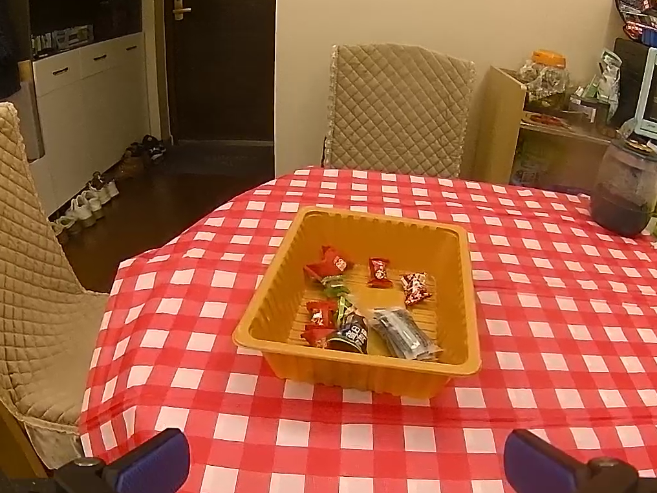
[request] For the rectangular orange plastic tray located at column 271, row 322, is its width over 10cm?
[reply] yep
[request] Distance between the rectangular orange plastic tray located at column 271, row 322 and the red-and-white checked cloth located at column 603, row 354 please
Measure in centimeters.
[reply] 38.2cm
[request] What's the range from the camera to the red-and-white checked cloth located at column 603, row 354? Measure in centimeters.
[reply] 51.4cm
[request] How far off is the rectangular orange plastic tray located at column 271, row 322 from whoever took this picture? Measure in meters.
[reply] 0.469m
